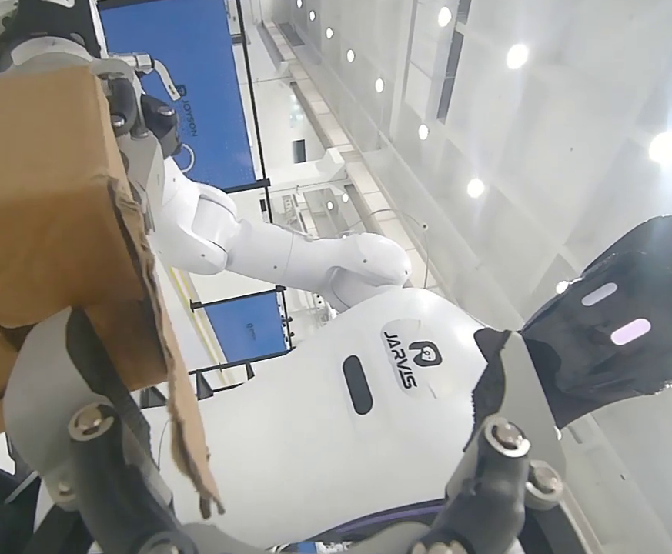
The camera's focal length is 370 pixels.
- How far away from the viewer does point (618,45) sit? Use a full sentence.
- From the viewpoint of this photo, point (618,45) is 11.2 ft away.
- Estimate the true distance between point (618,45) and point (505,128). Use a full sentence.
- As the crow flies, point (618,45) to point (505,128) is 4.5 ft.
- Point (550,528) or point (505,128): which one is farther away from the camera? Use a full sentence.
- From the camera's viewpoint, the farther of point (550,528) and point (505,128) is point (505,128).
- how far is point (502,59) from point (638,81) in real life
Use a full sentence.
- Point (638,81) and point (502,59) sit about 5.1 ft from each other.
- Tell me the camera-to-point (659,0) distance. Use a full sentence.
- The depth of point (659,0) is 10.0 ft.
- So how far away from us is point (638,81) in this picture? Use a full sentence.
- Point (638,81) appears at a camera distance of 11.1 ft.
